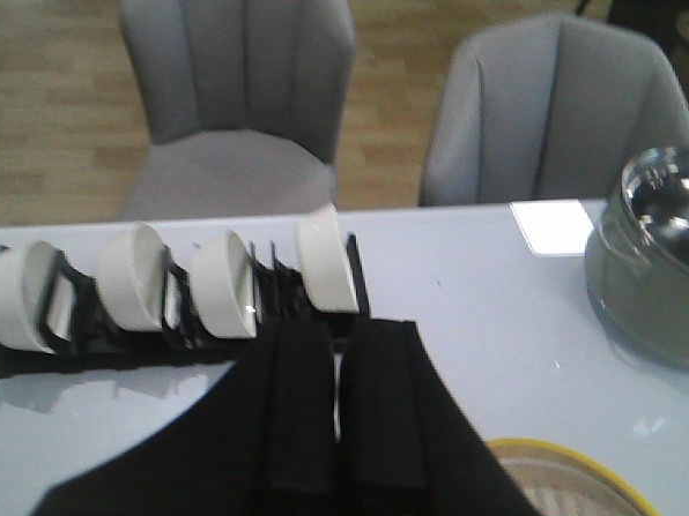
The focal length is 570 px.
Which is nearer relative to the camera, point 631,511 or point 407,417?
point 407,417

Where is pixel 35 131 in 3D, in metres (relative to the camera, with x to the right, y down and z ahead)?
(-1.222, -0.503, 2.225)

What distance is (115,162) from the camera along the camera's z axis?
2.138 meters

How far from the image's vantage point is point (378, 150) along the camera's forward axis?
235.4cm

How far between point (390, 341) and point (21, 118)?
259.3 centimetres

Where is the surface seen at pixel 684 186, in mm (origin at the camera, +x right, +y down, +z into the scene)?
(410, -87, 690)

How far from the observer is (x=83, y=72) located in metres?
2.528

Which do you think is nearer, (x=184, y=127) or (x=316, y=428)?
(x=316, y=428)

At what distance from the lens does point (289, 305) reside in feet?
2.237

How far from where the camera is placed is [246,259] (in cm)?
66.8

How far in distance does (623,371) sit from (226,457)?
0.712 meters

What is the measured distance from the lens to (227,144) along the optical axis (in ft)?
4.711

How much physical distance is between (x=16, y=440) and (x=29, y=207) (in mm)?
1611

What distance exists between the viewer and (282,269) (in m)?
0.705

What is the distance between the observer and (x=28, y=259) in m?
0.582

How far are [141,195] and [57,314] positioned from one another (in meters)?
0.715

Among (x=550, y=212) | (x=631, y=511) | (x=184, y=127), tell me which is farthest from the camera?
(x=184, y=127)

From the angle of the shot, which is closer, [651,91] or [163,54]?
[651,91]

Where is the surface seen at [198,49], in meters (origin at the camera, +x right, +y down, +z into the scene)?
(-0.341, -0.489, 1.306)

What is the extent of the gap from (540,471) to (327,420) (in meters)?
0.459

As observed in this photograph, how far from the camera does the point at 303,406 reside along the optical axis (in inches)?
3.46

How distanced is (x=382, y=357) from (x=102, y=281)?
545 millimetres

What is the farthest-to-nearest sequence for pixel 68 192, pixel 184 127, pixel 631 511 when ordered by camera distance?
1. pixel 68 192
2. pixel 184 127
3. pixel 631 511
